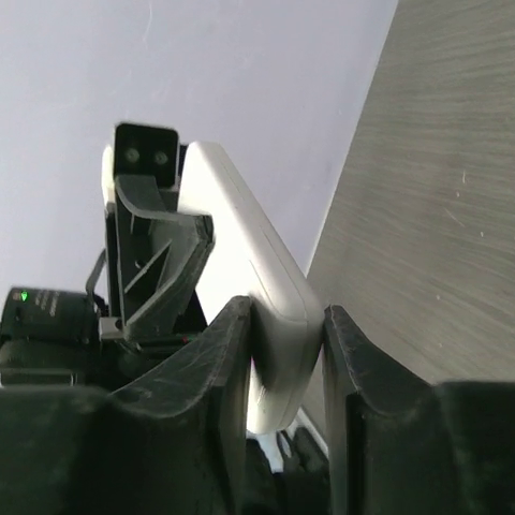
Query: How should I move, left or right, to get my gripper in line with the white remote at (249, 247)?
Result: Left.
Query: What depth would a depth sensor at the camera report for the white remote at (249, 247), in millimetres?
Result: Approx. 150 mm.
